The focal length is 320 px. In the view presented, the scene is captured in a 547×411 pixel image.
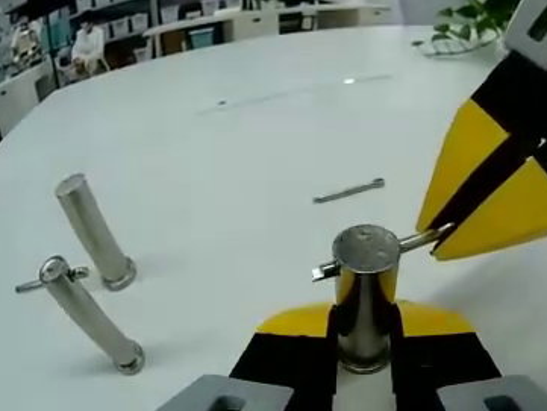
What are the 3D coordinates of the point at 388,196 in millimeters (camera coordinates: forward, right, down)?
(203, 76, -5)

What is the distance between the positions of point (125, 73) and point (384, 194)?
30.58 inches

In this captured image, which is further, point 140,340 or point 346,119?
point 346,119

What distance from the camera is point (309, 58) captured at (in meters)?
0.572

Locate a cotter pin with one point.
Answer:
[415,241]

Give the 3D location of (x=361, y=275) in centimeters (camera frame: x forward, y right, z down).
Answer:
(8.4, 2.3, 1.9)

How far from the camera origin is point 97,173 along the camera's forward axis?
290mm

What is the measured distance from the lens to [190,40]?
4.066 meters

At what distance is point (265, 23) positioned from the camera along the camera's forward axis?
2365 mm

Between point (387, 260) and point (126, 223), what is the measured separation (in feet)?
0.637

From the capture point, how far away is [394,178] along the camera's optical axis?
22.0 cm

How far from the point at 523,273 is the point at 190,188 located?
23.1cm

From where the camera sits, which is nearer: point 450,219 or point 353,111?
point 450,219

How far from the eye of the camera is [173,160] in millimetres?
289

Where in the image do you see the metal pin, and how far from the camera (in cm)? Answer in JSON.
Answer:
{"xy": [364, 308], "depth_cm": 9.3}

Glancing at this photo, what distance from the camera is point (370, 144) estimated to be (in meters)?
0.264

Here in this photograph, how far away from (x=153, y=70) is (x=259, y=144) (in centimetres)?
54.8

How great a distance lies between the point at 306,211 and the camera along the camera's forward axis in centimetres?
20.5

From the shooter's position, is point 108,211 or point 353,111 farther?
point 353,111
